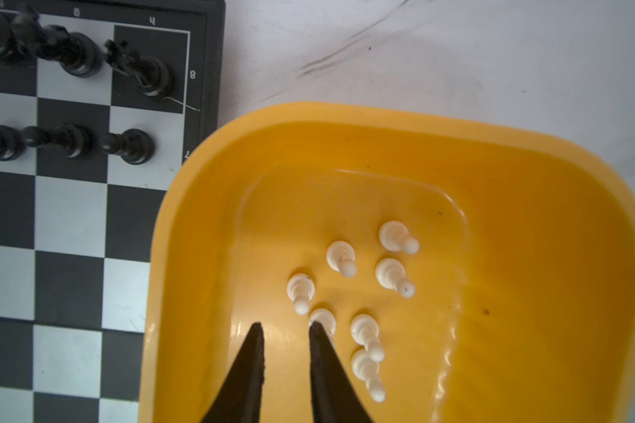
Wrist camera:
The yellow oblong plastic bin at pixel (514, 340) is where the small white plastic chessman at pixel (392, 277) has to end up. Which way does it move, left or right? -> Right
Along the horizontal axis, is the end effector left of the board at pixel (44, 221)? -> Nope
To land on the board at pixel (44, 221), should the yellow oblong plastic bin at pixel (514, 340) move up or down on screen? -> Up
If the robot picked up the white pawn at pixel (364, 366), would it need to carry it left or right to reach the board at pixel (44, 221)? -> Left
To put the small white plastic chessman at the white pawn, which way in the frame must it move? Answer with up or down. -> Down
